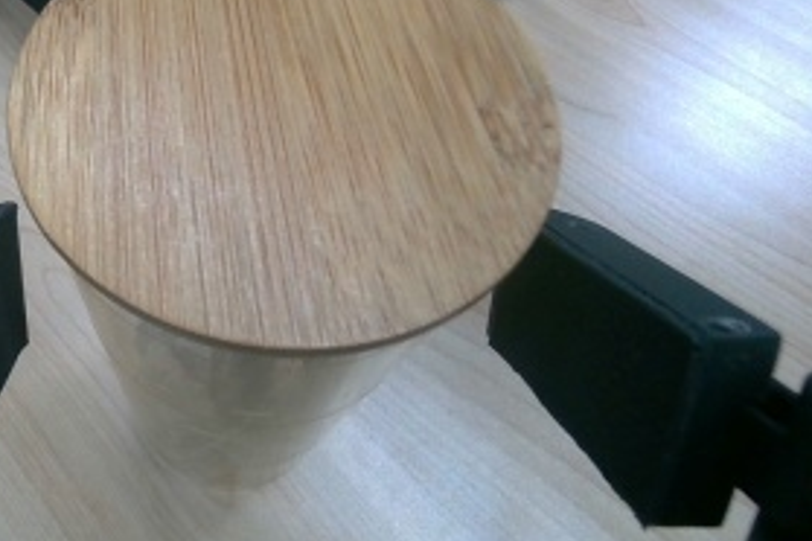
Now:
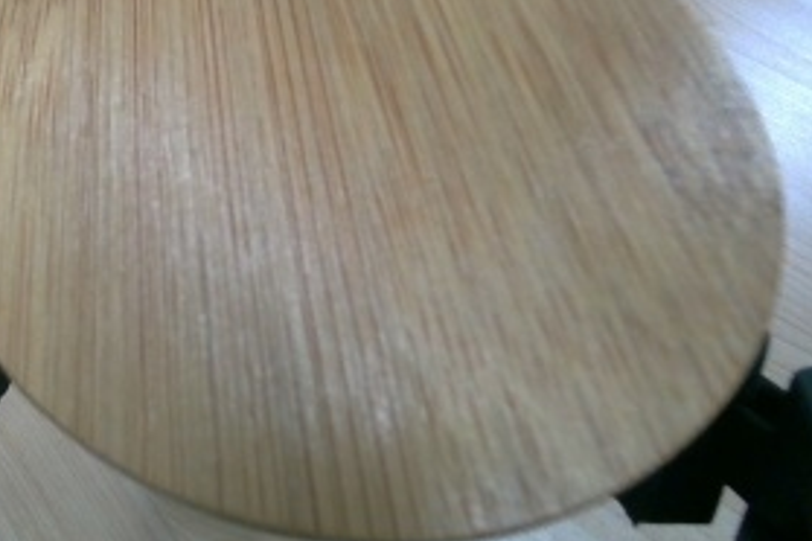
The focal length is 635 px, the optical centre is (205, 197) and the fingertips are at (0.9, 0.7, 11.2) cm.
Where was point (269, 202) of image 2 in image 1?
[236, 158]
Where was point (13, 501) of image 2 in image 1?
[23, 450]
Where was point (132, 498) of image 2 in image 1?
[126, 443]
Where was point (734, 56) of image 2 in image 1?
[661, 54]
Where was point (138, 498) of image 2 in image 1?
[131, 443]
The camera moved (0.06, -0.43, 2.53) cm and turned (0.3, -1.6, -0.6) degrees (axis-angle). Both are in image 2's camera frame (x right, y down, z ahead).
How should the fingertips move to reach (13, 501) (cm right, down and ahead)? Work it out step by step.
In image 1: (23, 450)
Lens distortion: small
With the camera's turn undone = (23, 450) rotated by (-0.3, 1.6, 0.6) degrees = (39, 450)
Shift in y = 450 - 501 = -51 px
Pixels from centre = 450 - 197 = 253 px
Depth = (focal length × move down - pixels from centre × move ahead) / shift = (635 × (-0.43) - 253 × 2.53) / (-51) = (-273.05 - 640.09) / (-51) = -913.14 / (-51) = 17.9 cm
Right of the camera ≈ -5.5 cm
Down from the camera ≈ 8.7 cm
From the fingertips = (right, down, depth) - fingertips = (-5.5, 8.7, 17.9) - (0.9, 0.7, 11.2) = (-6.4, 8.0, 6.7) cm
Between the fingers? no
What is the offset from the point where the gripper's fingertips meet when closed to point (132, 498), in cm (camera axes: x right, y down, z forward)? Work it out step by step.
In image 1: (126, 443)
Lens distortion: small
With the camera's turn undone = (126, 443) rotated by (-0.3, 1.6, 0.6) degrees = (141, 445)
Shift in y = 445 - 498 = -53 px
Pixels from centre = 445 - 197 = 248 px
Depth = (focal length × move down - pixels from centre × move ahead) / shift = (635 × (-0.43) - 248 × 2.53) / (-53) = (-273.05 - 627.44) / (-53) = -900.49 / (-53) = 17.0 cm
Right of the camera = (x - centre x) × depth / focal length = (132 - 205) × 17.0 / 635 = -2.0 cm
Down from the camera = (y - centre y) × depth / focal length = (498 - 197) × 17.0 / 635 = 8.1 cm
From the fingertips = (right, down, depth) - fingertips = (-2.0, 8.1, 17.0) - (0.9, 0.7, 11.2) = (-2.9, 7.4, 5.8) cm
Between the fingers? no
